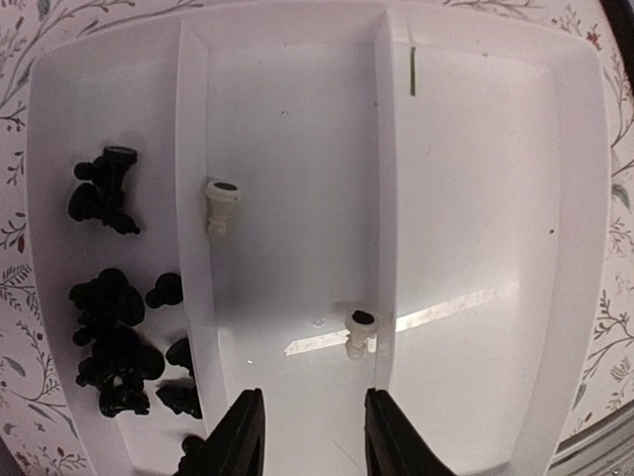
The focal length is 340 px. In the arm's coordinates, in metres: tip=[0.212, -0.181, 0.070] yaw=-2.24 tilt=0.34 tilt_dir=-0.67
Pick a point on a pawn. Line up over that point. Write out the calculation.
Pawn: pixel (168, 288)
Where the gripper would land: (315, 329)
Offset right in the picture: about -0.067 m
Offset up in the picture: about 0.021 m
Picture right, in the arm's axes = (cos(yaw), sin(yaw)) = (cos(-2.24), sin(-2.24)) = (-0.620, -0.784)
Picture up, in the arm's axes = (-sin(yaw), cos(yaw)) = (0.784, -0.620)
Move = offset right * picture right + offset up * picture up = -0.067 * (-0.620, -0.784) + 0.021 * (0.784, -0.620) = (0.058, 0.040) m
Goal = tip + move = (0.212, -0.181) + (0.058, 0.040) = (0.270, -0.141) m
Distance to move = sqrt(0.058^2 + 0.040^2) = 0.070 m
Lined up already (within 0.02 m)? 0.070 >= 0.02, so no
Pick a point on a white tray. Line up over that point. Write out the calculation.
White tray: pixel (392, 202)
Where the gripper would land: (315, 329)
Offset right in the picture: about 0.033 m
Offset up in the picture: about 0.059 m
Picture right, in the arm's axes = (cos(yaw), sin(yaw)) = (cos(-2.24), sin(-2.24)) = (-0.620, -0.784)
Picture up, in the arm's axes = (-sin(yaw), cos(yaw)) = (0.784, -0.620)
Move = offset right * picture right + offset up * picture up = 0.033 * (-0.620, -0.784) + 0.059 * (0.784, -0.620) = (0.026, -0.062) m
Goal = tip + move = (0.212, -0.181) + (0.026, -0.062) = (0.238, -0.243) m
Distance to move = sqrt(0.026^2 + (-0.062)^2) = 0.067 m
Lined up already (within 0.02 m)? 0.067 >= 0.02, so no
